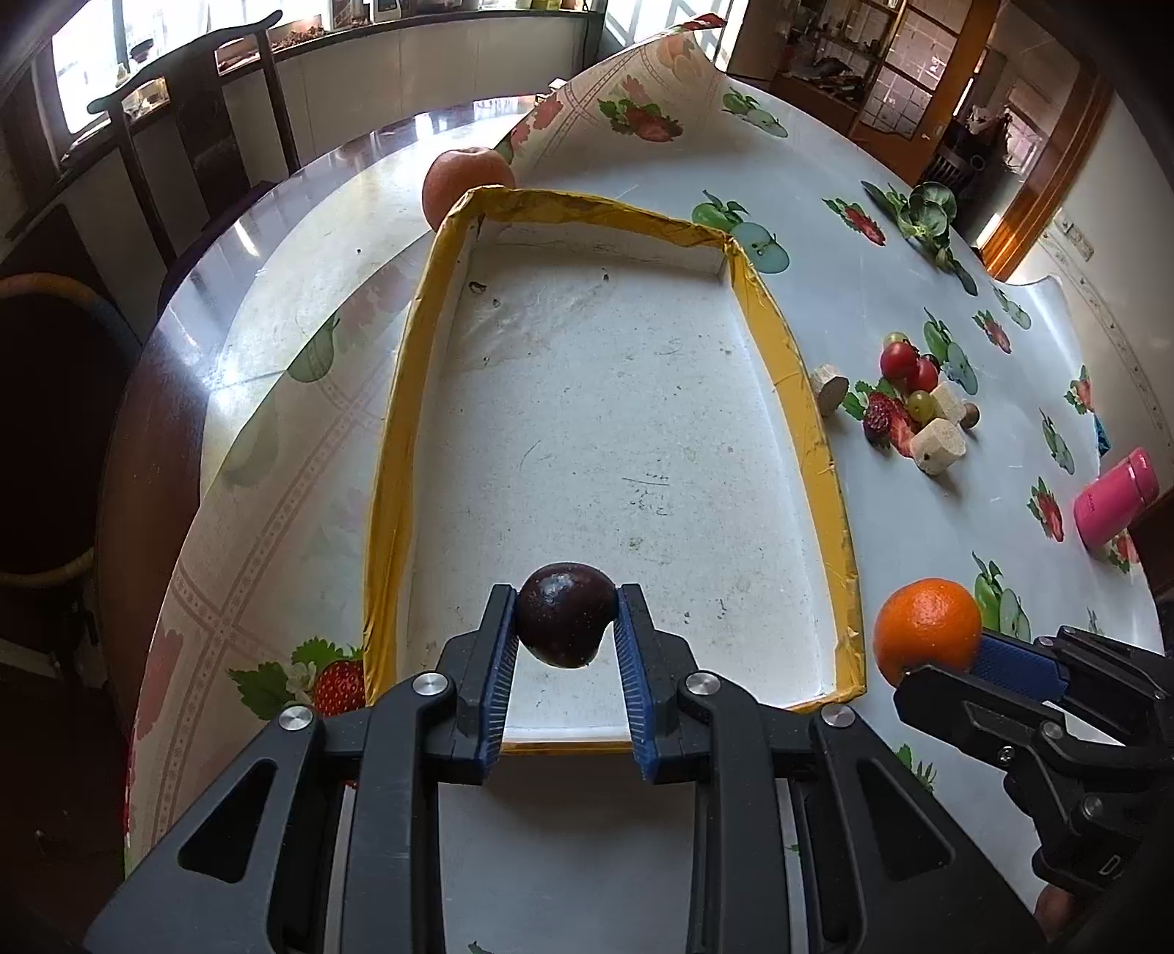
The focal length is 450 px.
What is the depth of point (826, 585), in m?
0.179
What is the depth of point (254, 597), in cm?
14.5
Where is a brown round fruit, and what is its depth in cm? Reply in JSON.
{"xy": [564, 610], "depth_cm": 10.8}
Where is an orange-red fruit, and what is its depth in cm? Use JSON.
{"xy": [931, 621], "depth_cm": 8.8}
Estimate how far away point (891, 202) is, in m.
0.395
